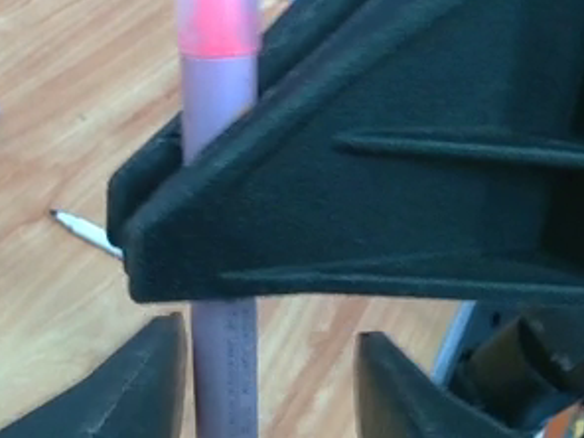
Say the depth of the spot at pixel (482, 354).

Maybe 19.2 inches.

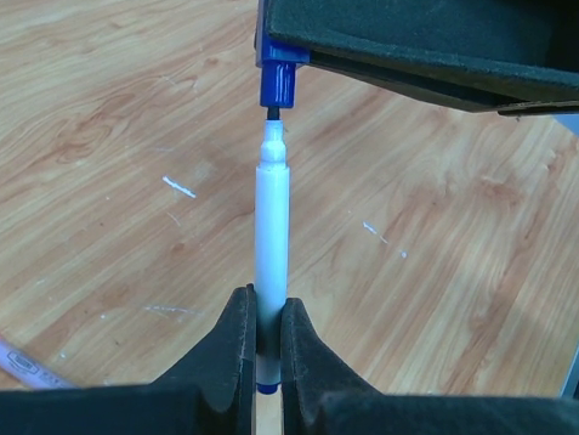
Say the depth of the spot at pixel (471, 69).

Maybe 4.5 inches.

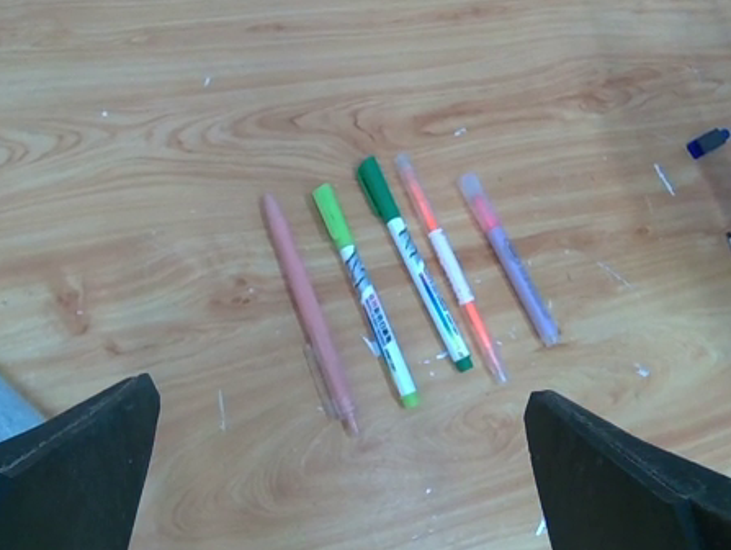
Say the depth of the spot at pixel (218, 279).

Maybe 14.1 inches.

